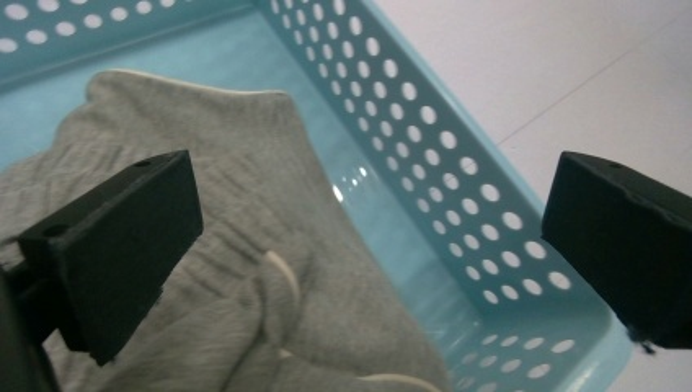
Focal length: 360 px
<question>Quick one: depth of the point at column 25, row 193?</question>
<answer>5.4 inches</answer>
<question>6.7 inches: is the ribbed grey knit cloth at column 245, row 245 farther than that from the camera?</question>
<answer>no</answer>
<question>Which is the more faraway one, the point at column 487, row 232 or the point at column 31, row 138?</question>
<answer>the point at column 31, row 138</answer>
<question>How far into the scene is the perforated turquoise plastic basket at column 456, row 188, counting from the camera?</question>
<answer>6.7 inches</answer>
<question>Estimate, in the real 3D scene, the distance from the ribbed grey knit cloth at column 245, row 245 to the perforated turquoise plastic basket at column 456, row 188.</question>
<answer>4.0 inches</answer>
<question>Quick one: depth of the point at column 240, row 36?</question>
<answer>9.7 inches</answer>
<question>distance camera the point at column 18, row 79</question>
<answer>8.1 inches</answer>
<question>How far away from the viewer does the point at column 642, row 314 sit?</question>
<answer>2.5 inches</answer>
